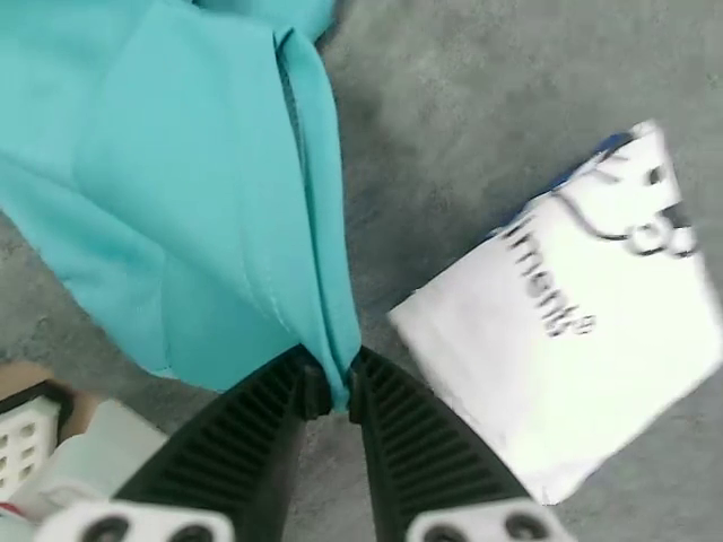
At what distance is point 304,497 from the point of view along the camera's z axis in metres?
0.265

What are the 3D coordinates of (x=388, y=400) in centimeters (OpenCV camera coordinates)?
(0.3, 2.8, 11.0)

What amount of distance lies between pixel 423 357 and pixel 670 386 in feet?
0.489

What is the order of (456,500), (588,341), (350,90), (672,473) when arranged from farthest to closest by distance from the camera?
1. (672,473)
2. (588,341)
3. (350,90)
4. (456,500)

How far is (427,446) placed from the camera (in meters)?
0.094

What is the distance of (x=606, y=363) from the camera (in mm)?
278

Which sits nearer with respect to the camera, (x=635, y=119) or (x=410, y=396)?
(x=410, y=396)

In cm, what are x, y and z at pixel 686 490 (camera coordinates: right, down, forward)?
(22.7, 15.9, 36.9)

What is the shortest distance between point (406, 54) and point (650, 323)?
0.638ft

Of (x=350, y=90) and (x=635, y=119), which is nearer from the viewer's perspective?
(x=350, y=90)

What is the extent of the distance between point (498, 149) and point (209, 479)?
24.1 cm

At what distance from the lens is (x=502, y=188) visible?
28.5cm

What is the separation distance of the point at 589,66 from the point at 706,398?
0.816ft

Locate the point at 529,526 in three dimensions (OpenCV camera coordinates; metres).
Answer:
(0.022, 0.036, 0.073)

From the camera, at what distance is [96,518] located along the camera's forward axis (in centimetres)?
7.0

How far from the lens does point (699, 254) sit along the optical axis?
13.59 inches

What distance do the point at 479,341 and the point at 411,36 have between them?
156mm

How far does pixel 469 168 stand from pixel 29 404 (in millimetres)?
233

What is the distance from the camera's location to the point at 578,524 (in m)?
0.337

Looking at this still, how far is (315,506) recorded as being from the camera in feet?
0.879

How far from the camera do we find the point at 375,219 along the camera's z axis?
0.262 meters

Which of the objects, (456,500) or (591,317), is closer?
(456,500)

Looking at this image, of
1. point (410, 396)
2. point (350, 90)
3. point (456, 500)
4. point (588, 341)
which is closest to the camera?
point (456, 500)
